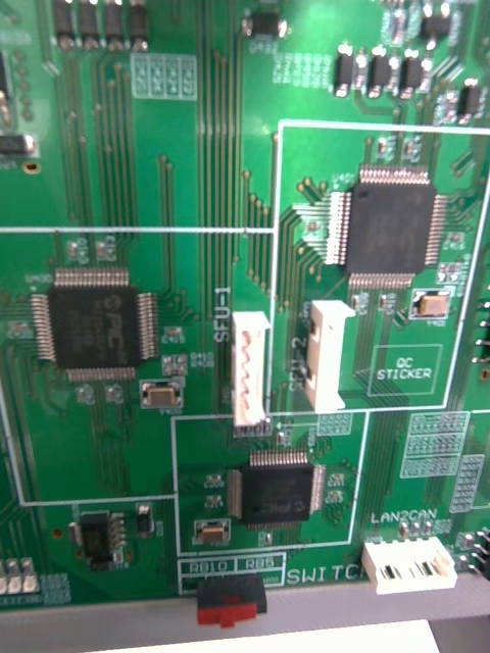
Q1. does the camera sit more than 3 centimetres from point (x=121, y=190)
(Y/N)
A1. Y.

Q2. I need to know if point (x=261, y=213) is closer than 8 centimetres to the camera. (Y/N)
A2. Y.

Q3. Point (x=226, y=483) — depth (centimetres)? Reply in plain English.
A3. The camera is separated from point (x=226, y=483) by 5.6 centimetres.

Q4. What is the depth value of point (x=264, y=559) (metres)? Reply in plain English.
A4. Along the camera's viewing axis, point (x=264, y=559) is 0.061 metres out.

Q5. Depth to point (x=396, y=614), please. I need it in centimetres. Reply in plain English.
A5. Point (x=396, y=614) has a depth from the camera of 6.9 centimetres.

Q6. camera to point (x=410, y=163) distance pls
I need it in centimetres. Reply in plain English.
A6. From where the picture was taken, point (x=410, y=163) is about 4.4 centimetres away.

